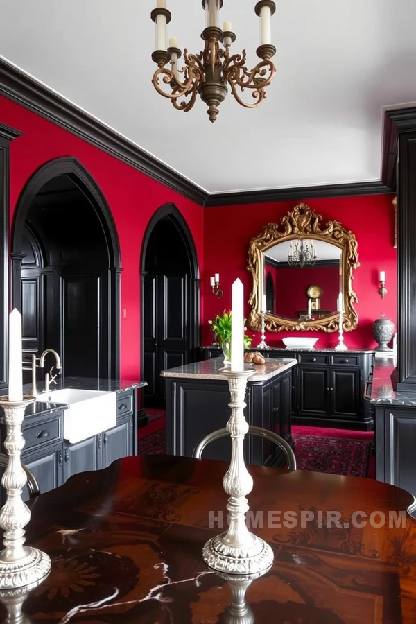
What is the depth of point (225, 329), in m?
3.62
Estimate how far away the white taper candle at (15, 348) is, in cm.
94.7
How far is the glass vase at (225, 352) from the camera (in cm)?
350.6
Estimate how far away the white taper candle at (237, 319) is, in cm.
94.9
